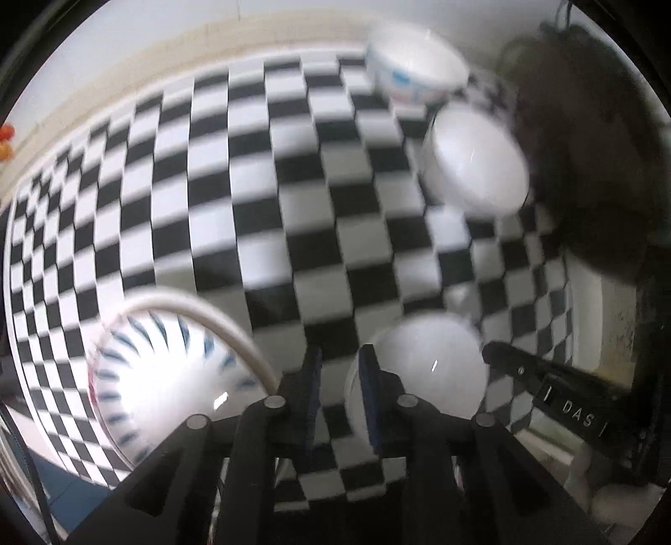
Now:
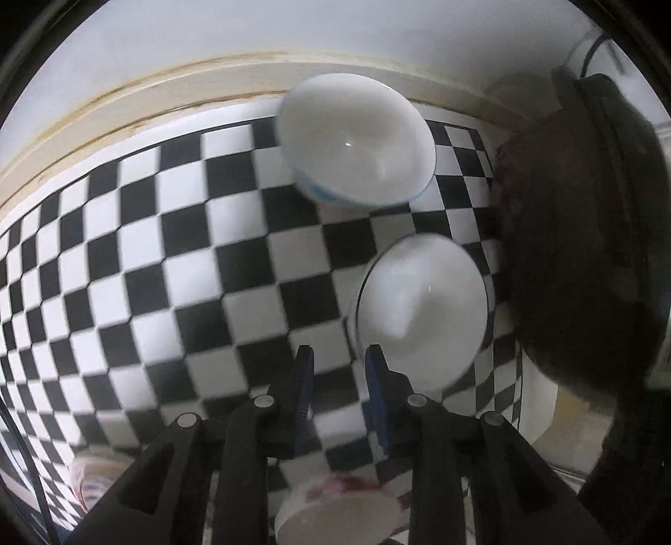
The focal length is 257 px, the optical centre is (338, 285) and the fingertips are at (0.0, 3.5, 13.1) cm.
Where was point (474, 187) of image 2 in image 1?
[502, 115]
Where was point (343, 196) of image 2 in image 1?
[414, 75]
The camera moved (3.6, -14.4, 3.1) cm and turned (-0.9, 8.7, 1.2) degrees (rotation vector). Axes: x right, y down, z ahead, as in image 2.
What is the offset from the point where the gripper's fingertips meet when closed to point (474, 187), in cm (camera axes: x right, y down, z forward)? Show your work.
In image 1: (502, 115)
Lens distortion: too large to triangulate
Depth ≈ 25.1 cm
Right of the camera ≈ 15.8 cm
Down from the camera ≈ -11.4 cm
From the fingertips = (right, down, depth) - fingertips = (15.8, -11.4, 25.1) - (0.0, 3.5, 13.1) = (15.8, -14.9, 12.0) cm
Between the fingers? no
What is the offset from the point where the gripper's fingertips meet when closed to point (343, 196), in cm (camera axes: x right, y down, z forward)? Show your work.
In image 1: (414, 75)
Lens distortion: too large to triangulate
Depth ≈ 14.1 cm
Right of the camera ≈ 0.3 cm
Down from the camera ≈ -5.1 cm
From the fingertips = (right, down, depth) - fingertips = (0.3, -5.1, 14.1) - (0.0, 3.5, 13.1) = (0.3, -8.6, 1.0) cm
Between the fingers? no
